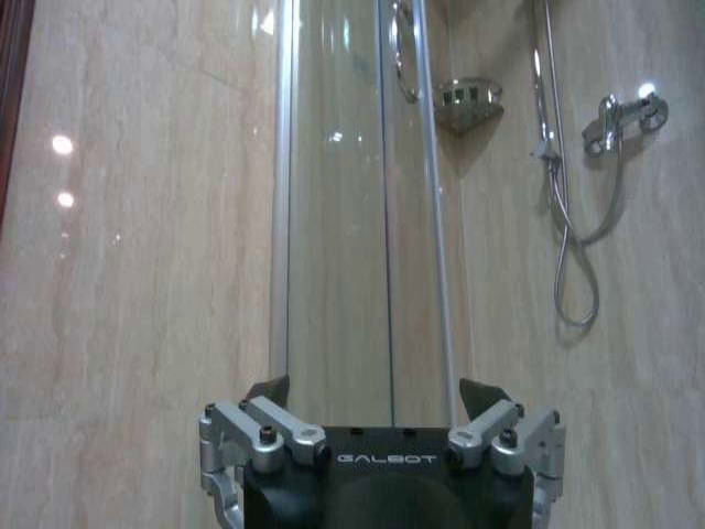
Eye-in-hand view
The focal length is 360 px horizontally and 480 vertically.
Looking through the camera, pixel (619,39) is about 1120 mm away.
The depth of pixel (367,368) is 631 mm.
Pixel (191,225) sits 780 mm from the camera.
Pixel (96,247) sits 667 mm from the camera.
